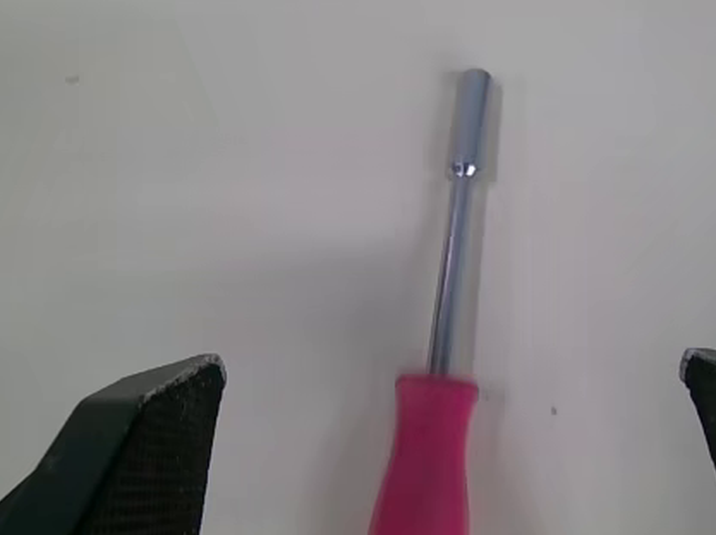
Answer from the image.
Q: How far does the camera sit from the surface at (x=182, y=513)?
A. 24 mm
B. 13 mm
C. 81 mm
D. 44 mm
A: C.
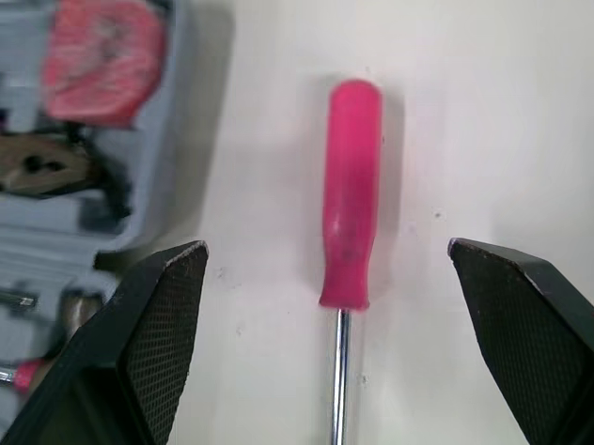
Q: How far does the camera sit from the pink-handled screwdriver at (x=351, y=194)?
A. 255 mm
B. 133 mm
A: B.
